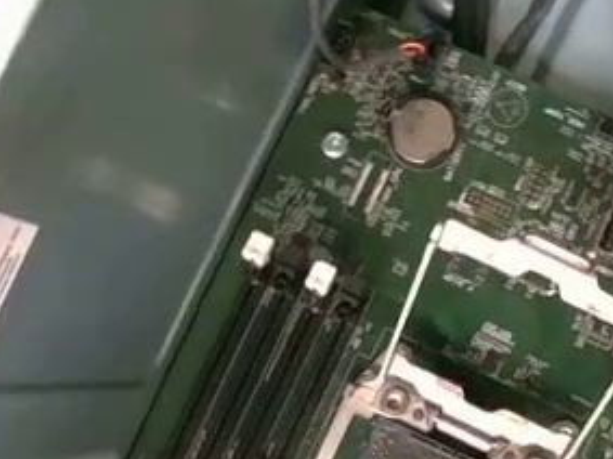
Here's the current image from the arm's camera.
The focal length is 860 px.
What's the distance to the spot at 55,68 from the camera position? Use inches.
The camera sees the spot at 55,68 at a depth of 6.4 in.
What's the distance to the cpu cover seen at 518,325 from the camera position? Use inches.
The camera sees the cpu cover seen at 518,325 at a depth of 10.0 in.
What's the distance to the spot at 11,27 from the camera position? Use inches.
The camera sees the spot at 11,27 at a depth of 5.2 in.
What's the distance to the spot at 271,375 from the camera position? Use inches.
The camera sees the spot at 271,375 at a depth of 10.4 in.
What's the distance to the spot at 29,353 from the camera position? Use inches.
The camera sees the spot at 29,353 at a depth of 7.7 in.
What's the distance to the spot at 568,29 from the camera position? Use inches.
The camera sees the spot at 568,29 at a depth of 11.1 in.
